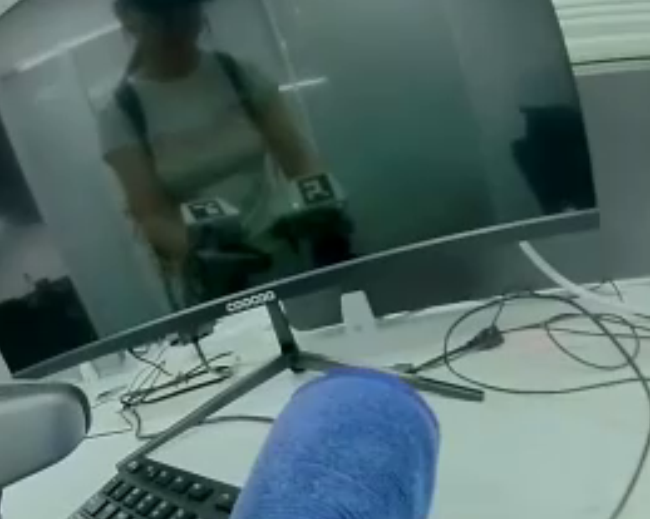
The camera is separated from pixel <146, 500> by 19 cm.
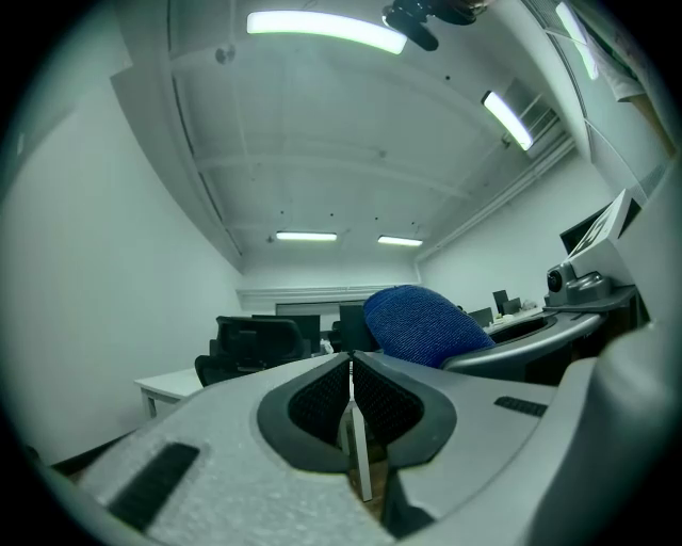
The camera is separated from pixel <370, 123> by 172 cm.
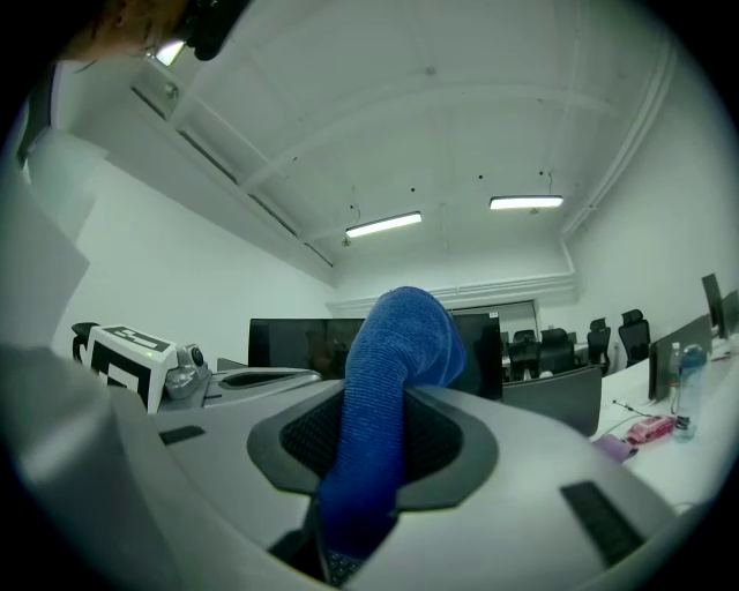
The camera is separated from the cloth near <393, 348> by 9 cm.
